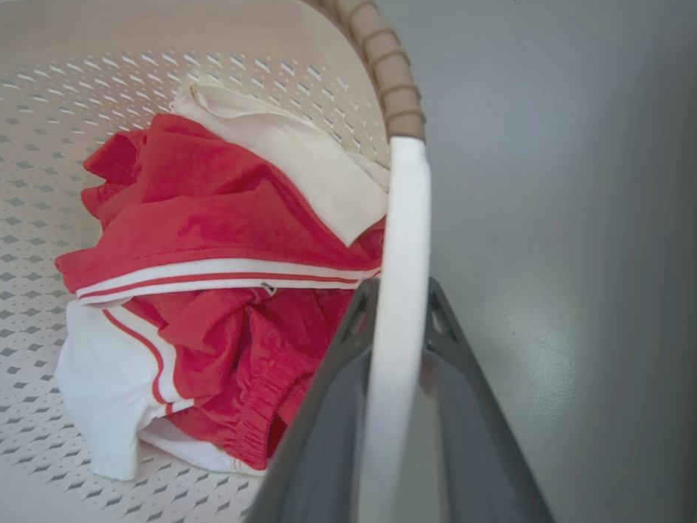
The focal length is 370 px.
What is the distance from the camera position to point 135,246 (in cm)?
17.4

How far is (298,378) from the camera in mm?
177

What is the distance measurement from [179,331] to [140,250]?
0.134ft

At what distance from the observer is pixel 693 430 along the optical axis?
16.8 cm

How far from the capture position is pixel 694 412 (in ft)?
0.55

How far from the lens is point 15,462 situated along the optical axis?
0.19 m

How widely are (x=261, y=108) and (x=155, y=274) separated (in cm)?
9.1

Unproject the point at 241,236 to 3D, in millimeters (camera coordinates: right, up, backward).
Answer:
(-48, 12, -169)

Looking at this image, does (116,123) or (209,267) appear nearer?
(209,267)

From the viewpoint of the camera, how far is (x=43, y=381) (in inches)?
8.90

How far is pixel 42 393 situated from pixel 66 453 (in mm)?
51

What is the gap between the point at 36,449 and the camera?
192 millimetres

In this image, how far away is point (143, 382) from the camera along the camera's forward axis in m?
0.19

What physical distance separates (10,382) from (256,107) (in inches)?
8.34

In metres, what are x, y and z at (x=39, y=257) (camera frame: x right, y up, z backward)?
(-0.191, 0.002, -0.237)

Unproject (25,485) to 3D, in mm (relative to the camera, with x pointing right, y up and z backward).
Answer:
(-153, -106, -178)

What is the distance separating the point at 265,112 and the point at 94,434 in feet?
0.58

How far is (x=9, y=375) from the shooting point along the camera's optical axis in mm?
221

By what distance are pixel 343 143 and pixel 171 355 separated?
0.14 m
